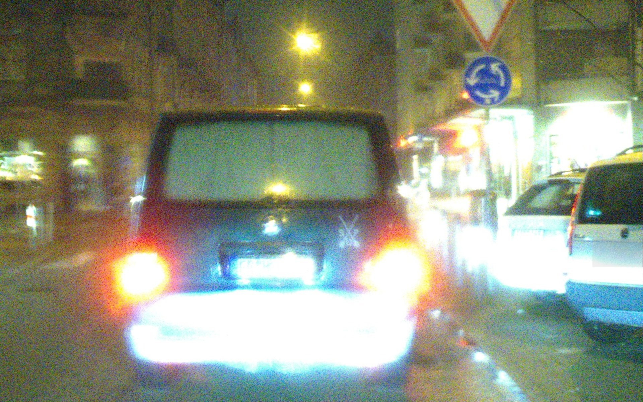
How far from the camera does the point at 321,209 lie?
6.95m

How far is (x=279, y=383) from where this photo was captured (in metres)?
6.85

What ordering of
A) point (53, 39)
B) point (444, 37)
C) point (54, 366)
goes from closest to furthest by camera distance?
point (54, 366)
point (444, 37)
point (53, 39)

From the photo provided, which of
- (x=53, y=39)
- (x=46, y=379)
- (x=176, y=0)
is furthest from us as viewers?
(x=176, y=0)

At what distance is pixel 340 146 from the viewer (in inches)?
280

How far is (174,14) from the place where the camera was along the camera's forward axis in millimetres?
64967

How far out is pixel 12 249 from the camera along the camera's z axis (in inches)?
689

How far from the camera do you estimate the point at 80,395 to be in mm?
8013

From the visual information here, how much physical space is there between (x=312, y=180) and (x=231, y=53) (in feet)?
3.04

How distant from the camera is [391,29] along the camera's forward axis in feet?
44.1

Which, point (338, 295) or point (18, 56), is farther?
point (18, 56)

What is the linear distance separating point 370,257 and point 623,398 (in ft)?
6.70

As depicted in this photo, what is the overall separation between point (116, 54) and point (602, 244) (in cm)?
4070

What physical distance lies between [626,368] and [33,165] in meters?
44.4

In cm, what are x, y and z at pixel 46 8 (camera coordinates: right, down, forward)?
(-1114, -763, 4685)

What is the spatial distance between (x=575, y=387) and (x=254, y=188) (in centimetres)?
280

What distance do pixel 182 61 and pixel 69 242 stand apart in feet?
138

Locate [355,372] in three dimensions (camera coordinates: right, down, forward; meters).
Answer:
(0.22, 1.06, 6.97)

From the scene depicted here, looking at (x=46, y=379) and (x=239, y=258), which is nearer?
(x=239, y=258)

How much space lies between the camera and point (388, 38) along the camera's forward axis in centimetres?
1337

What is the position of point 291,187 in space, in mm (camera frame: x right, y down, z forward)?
(-173, -61, 7058)

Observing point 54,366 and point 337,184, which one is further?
point 54,366

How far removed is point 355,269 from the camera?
695 centimetres
